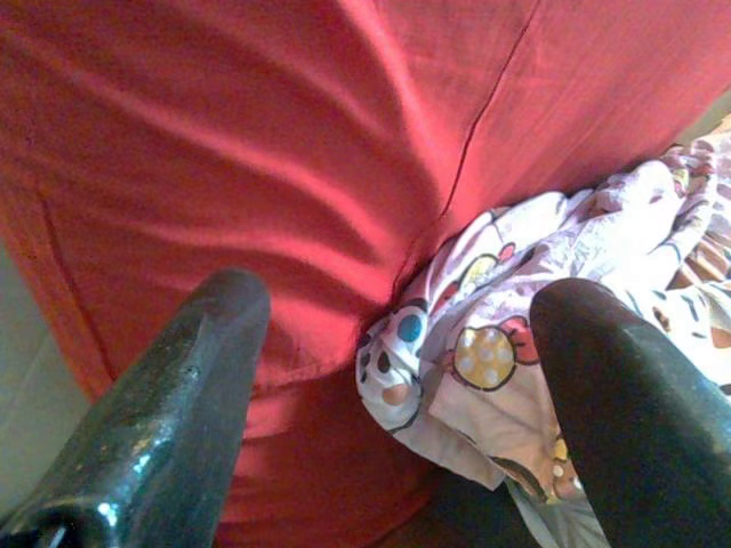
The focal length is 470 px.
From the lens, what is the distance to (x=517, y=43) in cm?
26.4

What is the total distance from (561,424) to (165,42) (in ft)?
0.562

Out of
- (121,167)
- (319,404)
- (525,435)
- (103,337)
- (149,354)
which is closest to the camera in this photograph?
(149,354)

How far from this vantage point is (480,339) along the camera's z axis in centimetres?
46.2

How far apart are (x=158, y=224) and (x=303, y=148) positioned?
7.7 cm

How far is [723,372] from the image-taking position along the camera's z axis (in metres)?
0.425

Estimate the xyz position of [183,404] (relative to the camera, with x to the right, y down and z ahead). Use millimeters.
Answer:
(-24, 17, 61)

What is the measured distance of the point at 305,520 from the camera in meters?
0.592

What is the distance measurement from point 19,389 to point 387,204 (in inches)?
15.28

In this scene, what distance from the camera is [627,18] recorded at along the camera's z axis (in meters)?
0.326

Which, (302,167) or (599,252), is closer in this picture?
(302,167)

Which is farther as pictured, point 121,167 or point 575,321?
point 121,167

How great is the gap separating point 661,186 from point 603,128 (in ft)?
0.563

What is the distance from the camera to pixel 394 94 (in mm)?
224

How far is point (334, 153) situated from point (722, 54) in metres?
0.538

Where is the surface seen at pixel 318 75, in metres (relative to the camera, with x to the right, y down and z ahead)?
(-0.019, -0.085, 0.194)

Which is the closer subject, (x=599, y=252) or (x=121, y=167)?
(x=121, y=167)

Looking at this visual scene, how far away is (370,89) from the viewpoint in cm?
21.3

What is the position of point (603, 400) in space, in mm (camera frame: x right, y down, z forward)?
(39, 20, 74)

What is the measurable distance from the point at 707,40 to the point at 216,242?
0.521 meters

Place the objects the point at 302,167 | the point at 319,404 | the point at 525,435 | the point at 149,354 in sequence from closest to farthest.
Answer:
the point at 149,354
the point at 302,167
the point at 525,435
the point at 319,404

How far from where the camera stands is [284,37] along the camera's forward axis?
17.5cm

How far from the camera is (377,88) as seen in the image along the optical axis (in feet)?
0.704
